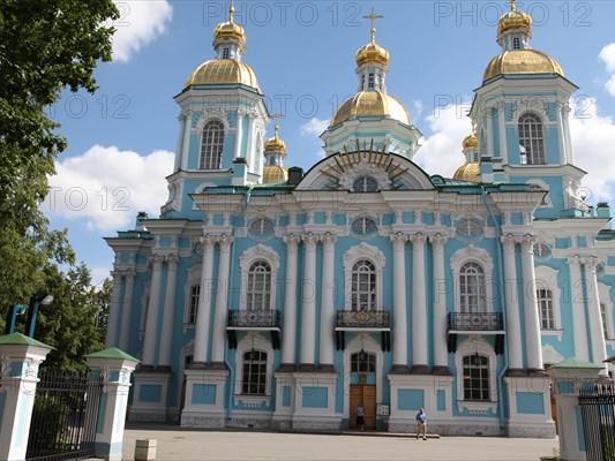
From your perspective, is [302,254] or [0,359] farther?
[302,254]

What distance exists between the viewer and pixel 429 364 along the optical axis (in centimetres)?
2138

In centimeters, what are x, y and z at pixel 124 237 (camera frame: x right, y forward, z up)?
(-846, 2788, -35)

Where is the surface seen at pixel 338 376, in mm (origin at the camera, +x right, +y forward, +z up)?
(1116, 21502, -5222)

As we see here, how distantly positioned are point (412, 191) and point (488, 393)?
7.77 m

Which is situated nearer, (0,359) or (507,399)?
(0,359)

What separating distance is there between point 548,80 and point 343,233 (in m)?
11.9

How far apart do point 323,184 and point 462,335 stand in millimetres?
7725

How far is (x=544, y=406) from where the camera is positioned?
20.3 meters

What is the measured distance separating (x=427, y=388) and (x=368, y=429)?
249 cm

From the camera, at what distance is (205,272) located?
2342 centimetres

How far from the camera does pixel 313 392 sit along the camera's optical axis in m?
21.2

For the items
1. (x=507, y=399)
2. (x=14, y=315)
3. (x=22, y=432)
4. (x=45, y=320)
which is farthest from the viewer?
(x=45, y=320)

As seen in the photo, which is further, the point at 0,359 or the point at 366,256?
the point at 366,256

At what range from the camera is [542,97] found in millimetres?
26461

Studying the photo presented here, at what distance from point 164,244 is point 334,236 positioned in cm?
762

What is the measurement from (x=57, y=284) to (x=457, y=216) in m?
18.7

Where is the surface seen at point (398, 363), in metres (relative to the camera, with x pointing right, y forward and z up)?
(3.22, 21.22, -4.71)

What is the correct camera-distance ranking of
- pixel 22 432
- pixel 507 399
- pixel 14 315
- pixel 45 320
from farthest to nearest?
pixel 45 320 → pixel 507 399 → pixel 14 315 → pixel 22 432

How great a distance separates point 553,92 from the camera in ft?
86.7

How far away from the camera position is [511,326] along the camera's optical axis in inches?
841

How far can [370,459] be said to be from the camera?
12.7 meters

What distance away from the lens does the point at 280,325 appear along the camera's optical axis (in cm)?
2245
